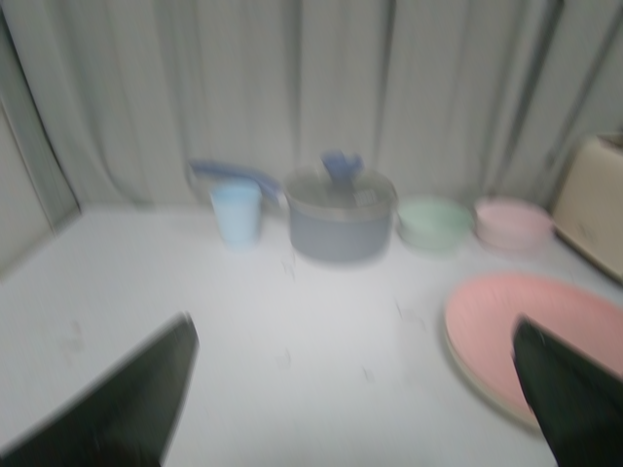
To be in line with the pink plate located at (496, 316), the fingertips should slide 21.6 centimeters to the right.
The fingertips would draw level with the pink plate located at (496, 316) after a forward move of 28.0 centimeters.
